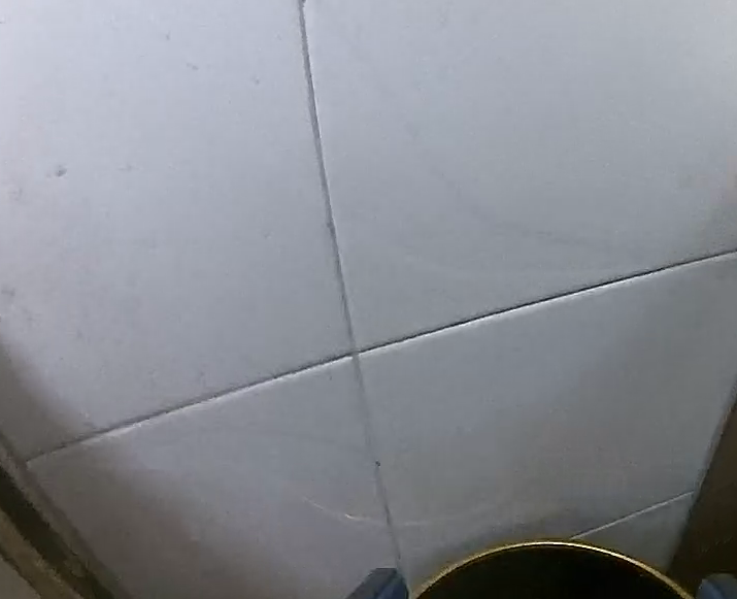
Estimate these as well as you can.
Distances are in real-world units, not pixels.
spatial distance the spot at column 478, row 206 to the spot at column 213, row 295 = 11 centimetres
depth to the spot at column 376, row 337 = 35 centimetres
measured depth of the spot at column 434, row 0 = 25 centimetres
